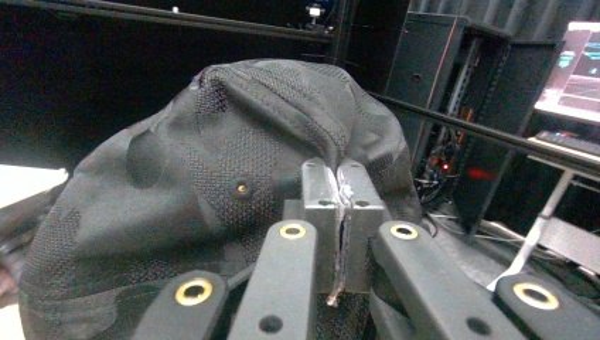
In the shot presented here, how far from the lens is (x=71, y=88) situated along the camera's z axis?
0.969m

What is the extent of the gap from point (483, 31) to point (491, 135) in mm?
853

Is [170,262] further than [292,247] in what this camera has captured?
Yes

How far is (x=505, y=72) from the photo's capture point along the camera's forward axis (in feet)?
5.379

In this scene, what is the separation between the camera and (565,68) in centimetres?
129.2

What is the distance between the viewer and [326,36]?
1.348 m

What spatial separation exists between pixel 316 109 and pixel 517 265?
1.804m

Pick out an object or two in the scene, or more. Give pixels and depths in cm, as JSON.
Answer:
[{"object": "lit screen", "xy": [580, 64], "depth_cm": 125.5}]

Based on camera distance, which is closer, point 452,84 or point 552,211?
point 552,211

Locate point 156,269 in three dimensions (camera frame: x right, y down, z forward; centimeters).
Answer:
(-5.7, 4.0, 12.2)

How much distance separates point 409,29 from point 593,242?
1.217 meters

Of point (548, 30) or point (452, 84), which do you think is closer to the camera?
point (548, 30)

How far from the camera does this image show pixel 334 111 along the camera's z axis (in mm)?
156

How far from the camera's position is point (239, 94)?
13.8 cm

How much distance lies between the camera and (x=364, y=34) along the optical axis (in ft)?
4.786

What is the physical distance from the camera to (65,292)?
4.50 inches

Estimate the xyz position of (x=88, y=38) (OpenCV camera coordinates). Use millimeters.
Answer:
(-647, -401, 936)

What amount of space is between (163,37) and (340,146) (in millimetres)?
1117
